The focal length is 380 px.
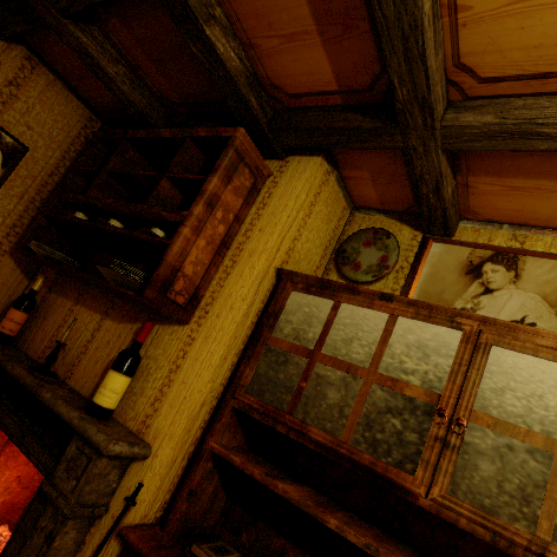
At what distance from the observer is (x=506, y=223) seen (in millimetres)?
1958

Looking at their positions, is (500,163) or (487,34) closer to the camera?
(487,34)

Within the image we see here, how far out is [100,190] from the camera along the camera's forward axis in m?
2.37

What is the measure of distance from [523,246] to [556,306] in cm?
35

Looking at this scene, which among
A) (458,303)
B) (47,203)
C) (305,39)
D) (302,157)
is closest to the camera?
(305,39)

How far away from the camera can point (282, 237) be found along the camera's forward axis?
1877mm

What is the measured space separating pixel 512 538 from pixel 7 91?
130 inches

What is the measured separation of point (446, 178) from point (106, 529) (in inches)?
81.8

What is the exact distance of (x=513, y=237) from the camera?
6.29 ft

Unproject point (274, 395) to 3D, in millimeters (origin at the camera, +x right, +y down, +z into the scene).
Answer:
(-17, 495, 1566)

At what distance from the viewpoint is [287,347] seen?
1.65m

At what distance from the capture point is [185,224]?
1727 mm

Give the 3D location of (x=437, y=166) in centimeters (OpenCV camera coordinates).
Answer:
(69, -48, 165)

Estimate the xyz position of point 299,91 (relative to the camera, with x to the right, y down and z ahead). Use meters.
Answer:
(0.10, -0.87, 1.79)

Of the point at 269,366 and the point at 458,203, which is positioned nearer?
the point at 269,366

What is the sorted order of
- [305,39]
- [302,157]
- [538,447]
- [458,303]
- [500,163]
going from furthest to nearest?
[302,157] → [458,303] → [500,163] → [305,39] → [538,447]

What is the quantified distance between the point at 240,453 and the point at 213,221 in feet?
3.54

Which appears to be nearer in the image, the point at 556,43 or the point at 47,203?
the point at 556,43

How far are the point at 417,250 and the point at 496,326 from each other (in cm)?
86

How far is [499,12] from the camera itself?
1161mm

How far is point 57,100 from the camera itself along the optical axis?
2.63m

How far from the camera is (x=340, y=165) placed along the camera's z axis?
7.04ft

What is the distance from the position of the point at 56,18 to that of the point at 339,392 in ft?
7.22
